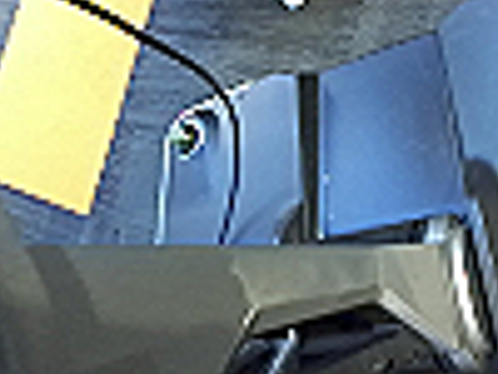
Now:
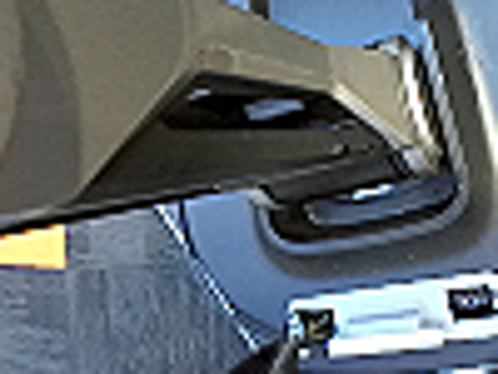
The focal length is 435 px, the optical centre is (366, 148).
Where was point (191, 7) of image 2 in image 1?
moved
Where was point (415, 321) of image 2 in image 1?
out of view
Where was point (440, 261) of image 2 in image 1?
out of view
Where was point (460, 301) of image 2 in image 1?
out of view
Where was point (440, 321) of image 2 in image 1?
out of view
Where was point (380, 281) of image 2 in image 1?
out of view
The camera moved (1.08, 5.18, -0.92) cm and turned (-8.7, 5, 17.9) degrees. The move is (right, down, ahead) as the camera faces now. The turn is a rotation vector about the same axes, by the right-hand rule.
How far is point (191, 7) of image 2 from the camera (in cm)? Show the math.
In image 1: it moved, so can't triangulate
Estimated depth ≈ 16.3 cm
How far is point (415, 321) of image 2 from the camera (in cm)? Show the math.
In image 1: out of view, so can't triangulate
Estimated depth ≈ 40.6 cm
